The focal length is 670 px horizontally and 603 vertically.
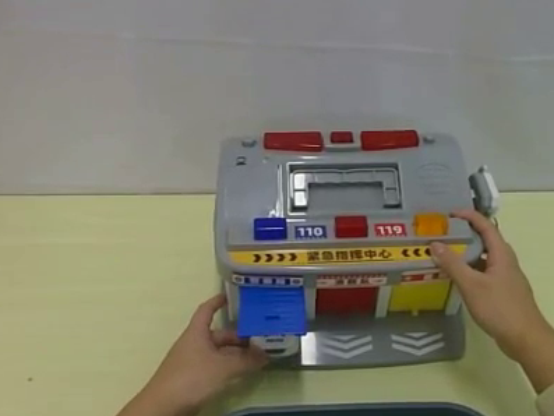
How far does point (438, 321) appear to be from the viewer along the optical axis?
2.107 feet

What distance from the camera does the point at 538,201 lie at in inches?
32.82

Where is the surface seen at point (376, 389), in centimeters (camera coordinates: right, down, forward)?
(9.1, 18.2, 61.1)

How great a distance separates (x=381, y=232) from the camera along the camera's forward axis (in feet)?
1.902

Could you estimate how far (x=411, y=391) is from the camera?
60.6 centimetres

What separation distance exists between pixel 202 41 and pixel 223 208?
0.694 ft

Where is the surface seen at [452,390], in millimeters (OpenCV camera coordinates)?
(160, 183, 604)

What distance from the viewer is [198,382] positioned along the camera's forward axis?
1.757 ft

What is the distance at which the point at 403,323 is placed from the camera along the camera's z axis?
2.104ft

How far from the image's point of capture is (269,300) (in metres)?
0.556

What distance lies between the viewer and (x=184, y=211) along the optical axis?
800mm

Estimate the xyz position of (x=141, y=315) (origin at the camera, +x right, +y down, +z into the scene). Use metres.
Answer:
(-0.135, 0.119, 0.688)

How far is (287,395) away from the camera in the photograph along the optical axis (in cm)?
60.4
